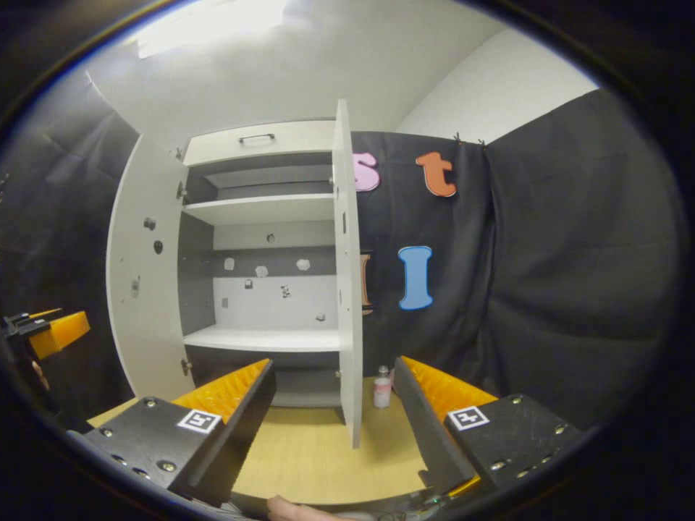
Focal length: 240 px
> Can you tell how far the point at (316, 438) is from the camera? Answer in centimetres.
51.5 centimetres.
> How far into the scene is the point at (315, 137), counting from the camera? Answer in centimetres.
59.0 centimetres.
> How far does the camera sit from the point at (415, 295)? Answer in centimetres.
98.2 centimetres.
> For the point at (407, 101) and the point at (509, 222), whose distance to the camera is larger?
The point at (407, 101).
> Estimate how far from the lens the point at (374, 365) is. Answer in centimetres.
95.6 centimetres.
